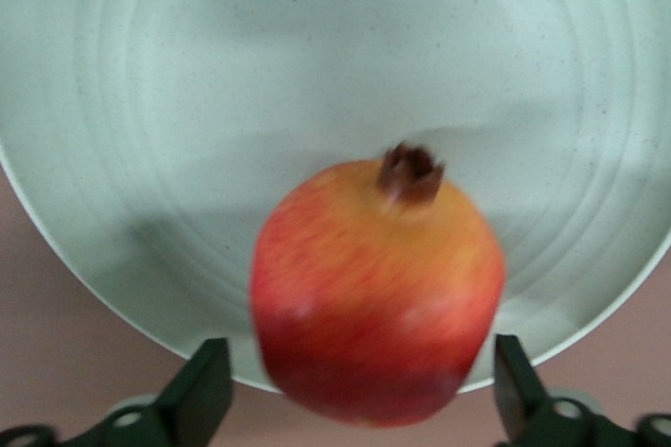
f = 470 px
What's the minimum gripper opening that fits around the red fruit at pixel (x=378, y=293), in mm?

approx. 79 mm

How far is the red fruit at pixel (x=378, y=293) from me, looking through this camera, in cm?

approx. 12.2 cm

